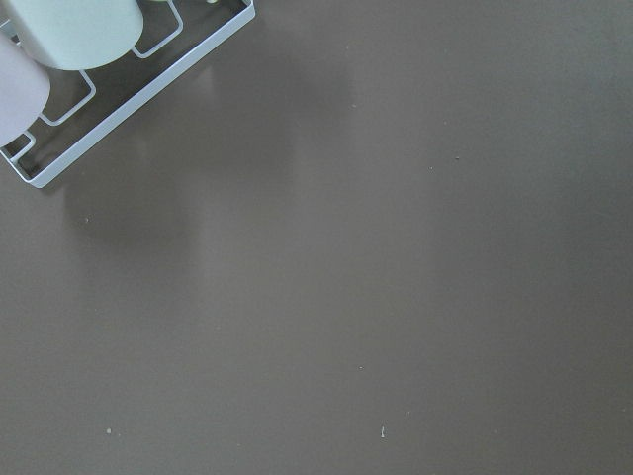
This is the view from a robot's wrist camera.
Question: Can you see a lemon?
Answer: No.

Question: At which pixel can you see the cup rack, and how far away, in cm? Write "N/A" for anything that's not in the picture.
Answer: 118,89, 36.5 centimetres

